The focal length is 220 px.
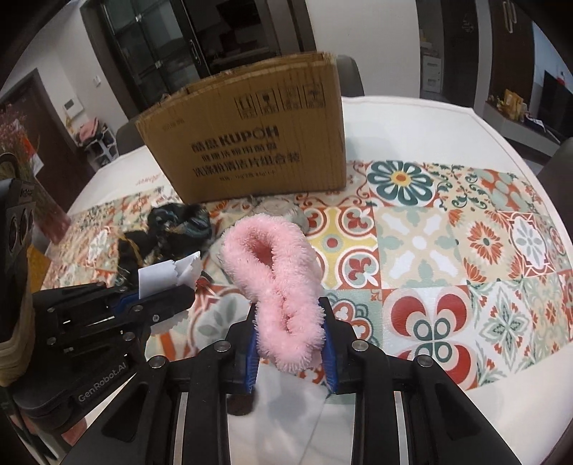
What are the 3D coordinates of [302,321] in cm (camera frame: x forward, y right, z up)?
(8.8, 0.5, -3.1)

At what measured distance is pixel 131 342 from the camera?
0.249ft

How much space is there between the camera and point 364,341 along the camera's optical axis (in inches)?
3.08

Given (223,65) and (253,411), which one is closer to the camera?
(253,411)

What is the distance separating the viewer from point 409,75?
83.4 cm

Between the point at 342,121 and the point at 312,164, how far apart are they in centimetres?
5.8

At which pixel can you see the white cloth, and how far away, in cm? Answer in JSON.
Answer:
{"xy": [168, 274], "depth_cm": 12.5}

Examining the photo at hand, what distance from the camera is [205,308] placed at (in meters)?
0.205

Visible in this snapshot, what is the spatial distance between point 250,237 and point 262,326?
0.048 m

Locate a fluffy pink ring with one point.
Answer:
(275, 272)

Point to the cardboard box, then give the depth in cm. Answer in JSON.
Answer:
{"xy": [250, 143], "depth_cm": 20.9}

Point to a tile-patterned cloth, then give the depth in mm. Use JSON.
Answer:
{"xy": [447, 250], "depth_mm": 183}

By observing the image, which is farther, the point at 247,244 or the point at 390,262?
the point at 390,262

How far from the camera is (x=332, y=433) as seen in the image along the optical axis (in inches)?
4.76

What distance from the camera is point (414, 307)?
16.3 cm

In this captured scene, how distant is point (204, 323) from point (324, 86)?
0.804 feet

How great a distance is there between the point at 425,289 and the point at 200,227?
0.779 feet

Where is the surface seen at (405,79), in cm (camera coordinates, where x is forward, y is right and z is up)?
(86.4, 66.3, 96.3)

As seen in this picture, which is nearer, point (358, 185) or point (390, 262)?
point (390, 262)

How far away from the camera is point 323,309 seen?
9.8 cm

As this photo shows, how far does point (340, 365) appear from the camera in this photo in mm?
71
